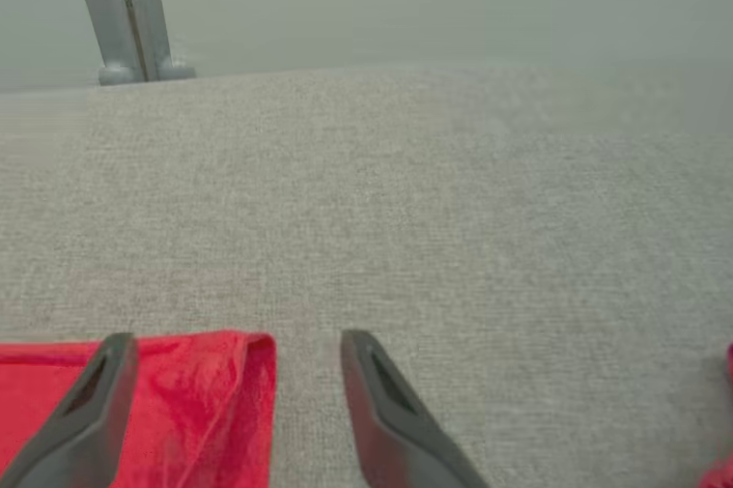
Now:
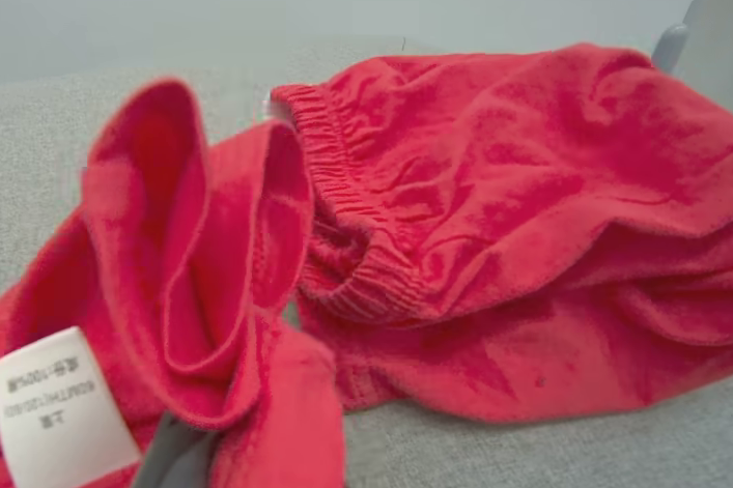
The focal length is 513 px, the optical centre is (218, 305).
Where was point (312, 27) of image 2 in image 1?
[595, 10]
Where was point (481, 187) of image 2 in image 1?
out of view
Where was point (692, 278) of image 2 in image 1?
out of view
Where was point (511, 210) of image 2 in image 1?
out of view
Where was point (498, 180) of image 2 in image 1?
out of view
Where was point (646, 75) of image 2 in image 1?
out of view
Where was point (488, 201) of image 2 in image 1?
out of view
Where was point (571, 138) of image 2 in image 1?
out of view
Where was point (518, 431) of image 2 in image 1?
out of view
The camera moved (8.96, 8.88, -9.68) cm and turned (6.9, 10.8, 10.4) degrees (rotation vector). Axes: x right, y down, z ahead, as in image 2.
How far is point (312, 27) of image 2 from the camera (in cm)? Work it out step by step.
Same point in image 1: (595, 10)
Lens distortion: too large to triangulate
Depth: about 65.7 cm
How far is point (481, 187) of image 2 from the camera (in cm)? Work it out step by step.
Same point in image 1: out of view, so can't triangulate
Depth: about 15.8 cm
